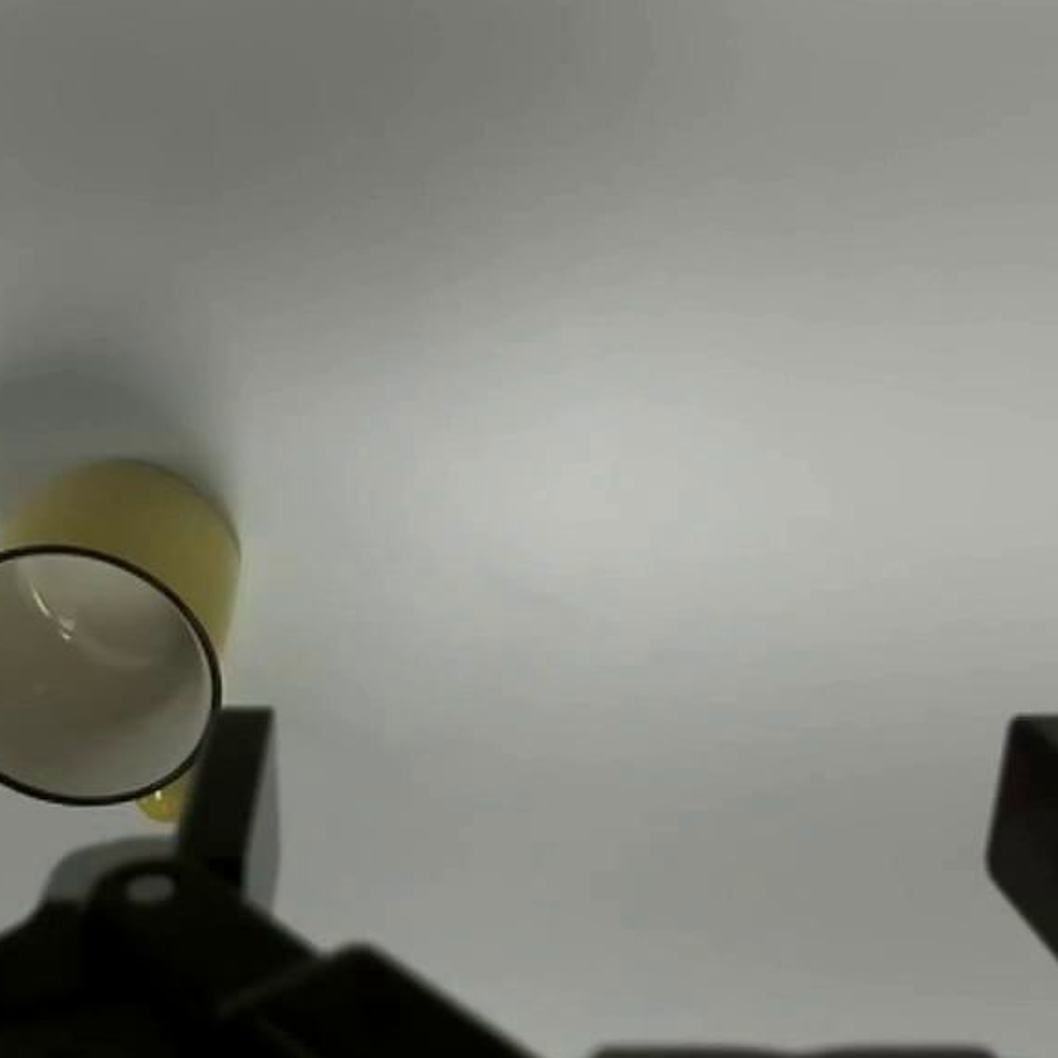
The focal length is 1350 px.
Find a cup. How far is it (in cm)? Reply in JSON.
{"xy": [79, 626], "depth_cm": 50.2}
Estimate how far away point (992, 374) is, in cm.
44.7
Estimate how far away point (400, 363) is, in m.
0.454
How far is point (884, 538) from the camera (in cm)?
47.9
